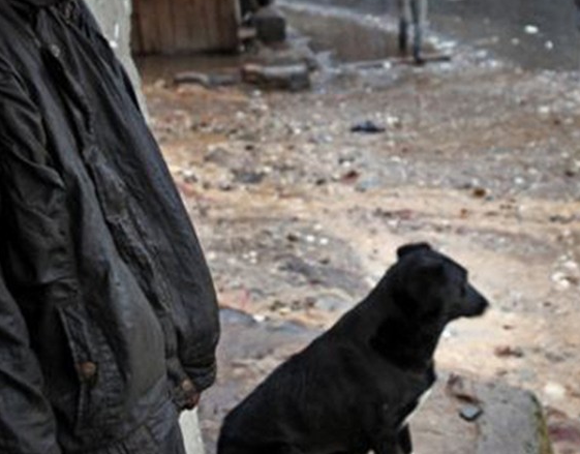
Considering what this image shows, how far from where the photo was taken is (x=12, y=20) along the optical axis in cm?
141

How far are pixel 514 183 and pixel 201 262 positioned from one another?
626cm

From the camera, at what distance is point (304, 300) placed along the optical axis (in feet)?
17.8

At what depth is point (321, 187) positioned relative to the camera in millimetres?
7660

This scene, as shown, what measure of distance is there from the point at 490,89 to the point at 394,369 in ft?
27.7

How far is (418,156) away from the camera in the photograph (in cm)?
849

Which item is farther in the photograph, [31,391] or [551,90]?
[551,90]

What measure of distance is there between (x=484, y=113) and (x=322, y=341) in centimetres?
726

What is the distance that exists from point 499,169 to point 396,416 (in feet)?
17.9

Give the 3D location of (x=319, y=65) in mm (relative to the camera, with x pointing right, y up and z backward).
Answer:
(418, 2253, -12984)

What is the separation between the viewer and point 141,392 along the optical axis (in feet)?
5.08

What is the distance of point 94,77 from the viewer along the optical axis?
159cm

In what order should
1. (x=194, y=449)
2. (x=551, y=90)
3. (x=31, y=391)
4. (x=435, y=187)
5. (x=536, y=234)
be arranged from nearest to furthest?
1. (x=31, y=391)
2. (x=194, y=449)
3. (x=536, y=234)
4. (x=435, y=187)
5. (x=551, y=90)

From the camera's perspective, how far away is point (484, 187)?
756cm

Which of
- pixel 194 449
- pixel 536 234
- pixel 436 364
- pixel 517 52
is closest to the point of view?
pixel 194 449

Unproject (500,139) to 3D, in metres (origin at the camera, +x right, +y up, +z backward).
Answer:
(2.01, 0.84, -8.83)

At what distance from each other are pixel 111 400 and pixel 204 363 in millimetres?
300

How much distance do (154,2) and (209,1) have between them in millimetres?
773

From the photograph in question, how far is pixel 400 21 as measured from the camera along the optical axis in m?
13.3

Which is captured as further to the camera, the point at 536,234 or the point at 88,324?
the point at 536,234

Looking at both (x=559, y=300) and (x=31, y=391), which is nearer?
(x=31, y=391)

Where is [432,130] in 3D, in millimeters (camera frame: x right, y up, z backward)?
(1428, 962, -9302)

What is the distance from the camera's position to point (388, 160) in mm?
8403
